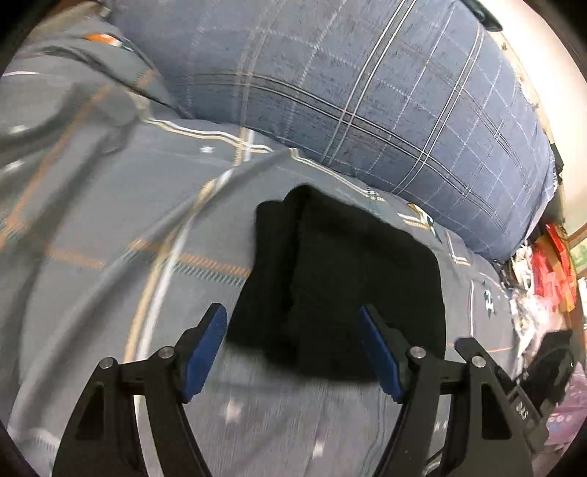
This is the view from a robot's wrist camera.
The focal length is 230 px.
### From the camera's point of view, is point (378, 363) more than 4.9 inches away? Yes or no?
no

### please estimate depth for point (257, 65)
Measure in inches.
around 9.0 inches

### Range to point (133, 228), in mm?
around 161 millimeters

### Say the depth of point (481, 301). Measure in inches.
around 13.4 inches

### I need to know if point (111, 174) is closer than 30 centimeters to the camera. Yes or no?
yes

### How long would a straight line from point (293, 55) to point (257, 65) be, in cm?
around 5.0 centimeters

